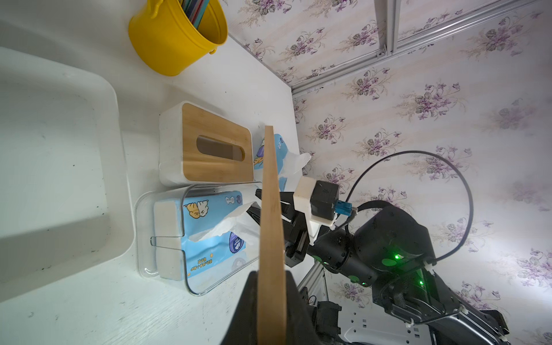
Between the spot at pixel (323, 98) and the spot at pixel (245, 229), the one closer to the camera is the spot at pixel (245, 229).
From the lens, the spot at pixel (141, 111) is about 293 millimeters away.
The spot at pixel (147, 64) appears at a camera distance of 310 millimeters.
Out of the spot at pixel (253, 143) and the spot at pixel (223, 256), closest to the camera is the spot at pixel (223, 256).
The straight-line distance between the spot at pixel (223, 256) and the spot at pixel (141, 111) is 240 millimeters.
